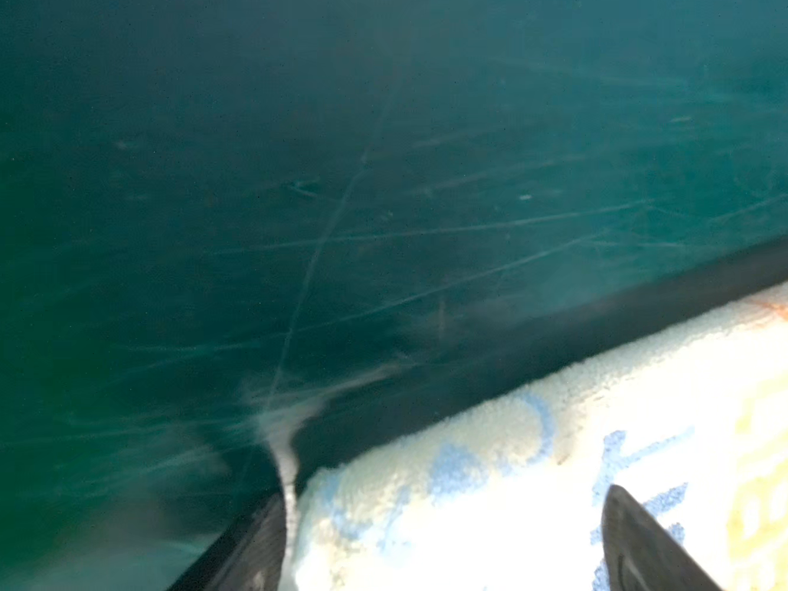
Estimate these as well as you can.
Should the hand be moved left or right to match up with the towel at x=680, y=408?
right
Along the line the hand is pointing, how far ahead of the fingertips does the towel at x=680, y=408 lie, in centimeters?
2.7
